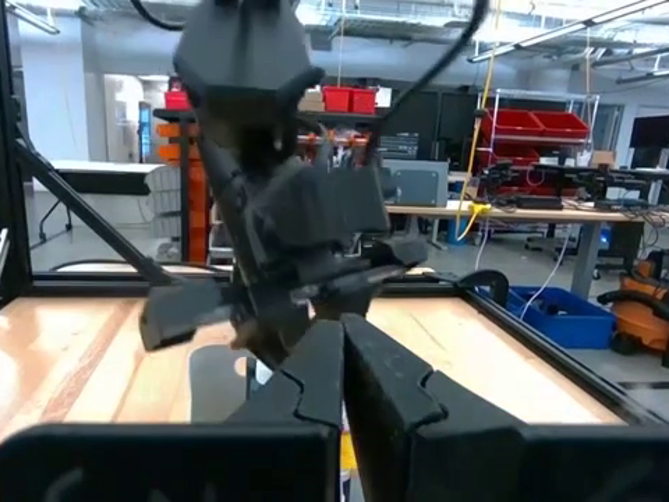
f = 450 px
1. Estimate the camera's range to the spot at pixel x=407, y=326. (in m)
0.659 m from the camera.
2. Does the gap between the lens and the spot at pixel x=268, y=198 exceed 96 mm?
yes
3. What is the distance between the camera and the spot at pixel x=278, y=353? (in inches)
9.7 in or so.
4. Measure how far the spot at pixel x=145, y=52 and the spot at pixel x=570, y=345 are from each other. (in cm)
Roughly 434.9 cm.
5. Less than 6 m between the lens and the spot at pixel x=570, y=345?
yes
